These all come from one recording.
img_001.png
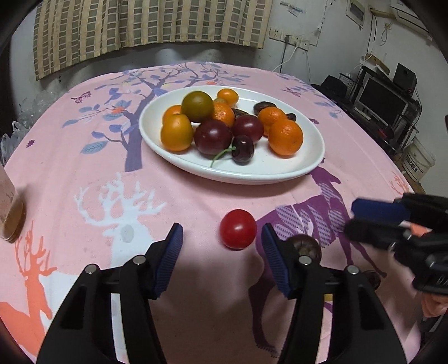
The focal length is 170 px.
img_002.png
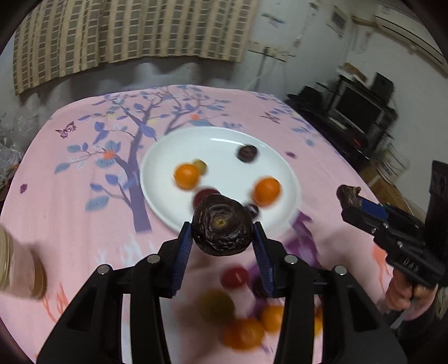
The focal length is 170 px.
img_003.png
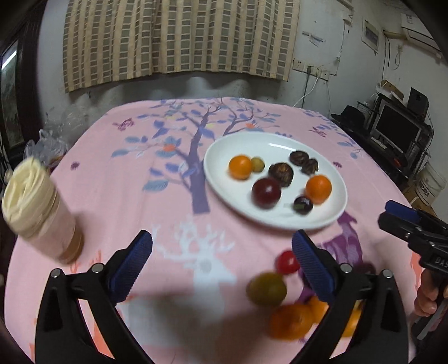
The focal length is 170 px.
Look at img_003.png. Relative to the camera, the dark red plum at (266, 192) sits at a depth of 0.221 meters.
